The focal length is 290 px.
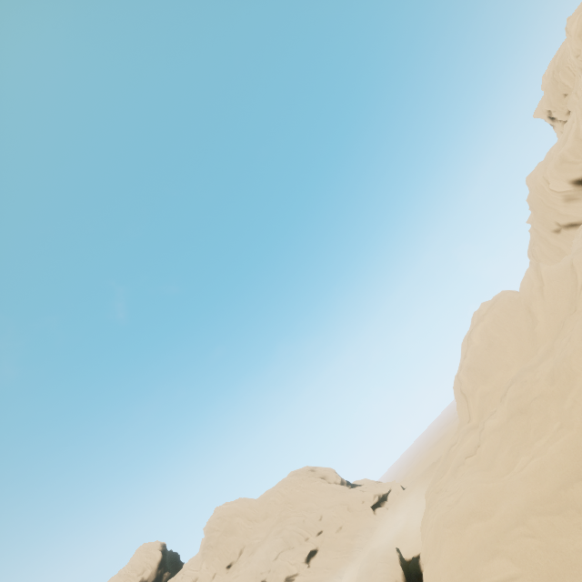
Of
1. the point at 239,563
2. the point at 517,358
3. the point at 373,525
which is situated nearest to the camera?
the point at 517,358

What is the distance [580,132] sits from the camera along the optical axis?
2267 centimetres

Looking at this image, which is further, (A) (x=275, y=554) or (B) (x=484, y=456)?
(A) (x=275, y=554)

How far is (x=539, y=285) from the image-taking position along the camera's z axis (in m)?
15.7

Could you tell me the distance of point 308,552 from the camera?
51.7 meters

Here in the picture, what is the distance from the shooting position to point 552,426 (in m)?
12.6

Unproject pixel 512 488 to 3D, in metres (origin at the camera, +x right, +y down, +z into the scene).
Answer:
(9.33, 8.33, 12.26)

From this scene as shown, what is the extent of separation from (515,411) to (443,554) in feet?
23.9

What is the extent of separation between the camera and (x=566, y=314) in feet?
47.4

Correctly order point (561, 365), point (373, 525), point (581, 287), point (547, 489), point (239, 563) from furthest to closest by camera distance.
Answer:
point (239, 563)
point (373, 525)
point (581, 287)
point (561, 365)
point (547, 489)

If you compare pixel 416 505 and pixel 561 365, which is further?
pixel 416 505

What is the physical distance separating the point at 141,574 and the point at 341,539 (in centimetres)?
5097

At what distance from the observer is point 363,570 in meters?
34.2

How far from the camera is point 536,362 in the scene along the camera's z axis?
14688mm

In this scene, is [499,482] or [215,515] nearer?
[499,482]

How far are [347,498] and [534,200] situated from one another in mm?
58861

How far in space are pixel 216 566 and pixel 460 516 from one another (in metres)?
69.8

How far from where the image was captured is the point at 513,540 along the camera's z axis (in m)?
11.0

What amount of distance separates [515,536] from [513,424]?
4.73 metres

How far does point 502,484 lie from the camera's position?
12.9 meters

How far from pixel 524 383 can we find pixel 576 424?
283 centimetres

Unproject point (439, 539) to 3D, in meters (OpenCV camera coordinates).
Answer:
(6.81, 11.40, 13.34)

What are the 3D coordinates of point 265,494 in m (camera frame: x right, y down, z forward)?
(-6.13, 48.10, 68.88)
